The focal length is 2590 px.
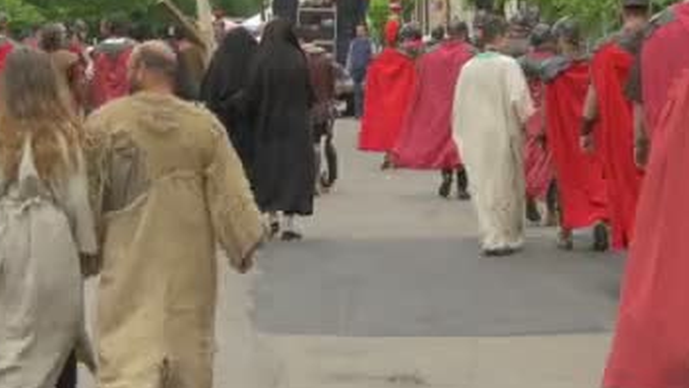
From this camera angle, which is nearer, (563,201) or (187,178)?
(187,178)

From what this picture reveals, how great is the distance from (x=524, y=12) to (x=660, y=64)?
16345 millimetres

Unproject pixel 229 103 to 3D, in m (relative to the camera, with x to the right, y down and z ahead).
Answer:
(-0.86, -0.68, 19.42)

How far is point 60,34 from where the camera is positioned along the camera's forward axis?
20767mm

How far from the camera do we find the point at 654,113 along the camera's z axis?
12.2 m

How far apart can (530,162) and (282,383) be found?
8.80m

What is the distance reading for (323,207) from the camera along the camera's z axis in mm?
23929

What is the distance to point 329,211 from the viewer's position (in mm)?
23430

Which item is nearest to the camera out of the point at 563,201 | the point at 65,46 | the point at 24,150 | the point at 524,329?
the point at 24,150

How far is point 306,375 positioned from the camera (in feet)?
40.8

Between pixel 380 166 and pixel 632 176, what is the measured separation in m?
14.8

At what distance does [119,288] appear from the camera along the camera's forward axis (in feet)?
32.7

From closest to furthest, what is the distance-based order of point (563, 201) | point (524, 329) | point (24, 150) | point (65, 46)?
point (24, 150) < point (524, 329) < point (563, 201) < point (65, 46)

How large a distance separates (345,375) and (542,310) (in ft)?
9.32

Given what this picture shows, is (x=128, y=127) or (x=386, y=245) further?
(x=386, y=245)

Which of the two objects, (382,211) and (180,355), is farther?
(382,211)

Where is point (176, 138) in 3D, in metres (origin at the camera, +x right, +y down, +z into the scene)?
(-0.65, -0.21, 9.99)

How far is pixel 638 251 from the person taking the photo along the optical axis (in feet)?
34.1

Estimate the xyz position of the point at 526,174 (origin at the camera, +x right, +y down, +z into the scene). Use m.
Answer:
(1.45, -0.16, 20.69)

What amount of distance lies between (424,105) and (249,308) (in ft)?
32.3

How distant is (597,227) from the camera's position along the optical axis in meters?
18.8

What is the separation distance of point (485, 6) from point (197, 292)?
24744mm

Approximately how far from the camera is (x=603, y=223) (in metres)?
18.6
